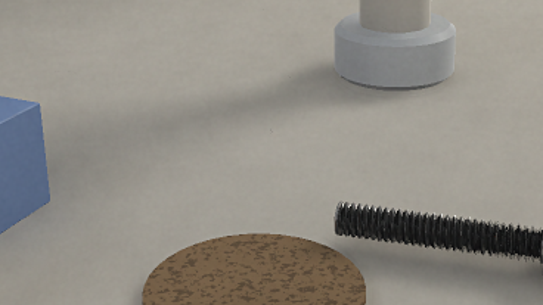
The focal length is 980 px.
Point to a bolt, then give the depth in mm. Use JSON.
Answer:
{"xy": [468, 236], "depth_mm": 422}

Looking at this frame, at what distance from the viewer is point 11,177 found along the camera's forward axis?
46.3cm

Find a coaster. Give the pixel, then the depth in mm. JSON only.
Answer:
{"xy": [254, 298], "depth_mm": 401}

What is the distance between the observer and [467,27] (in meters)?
0.756

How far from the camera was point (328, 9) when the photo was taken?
0.813 m

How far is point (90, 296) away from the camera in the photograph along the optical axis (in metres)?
0.412

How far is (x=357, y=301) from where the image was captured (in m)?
0.398

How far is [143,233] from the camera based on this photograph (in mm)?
462

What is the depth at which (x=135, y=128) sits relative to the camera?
22.86 inches
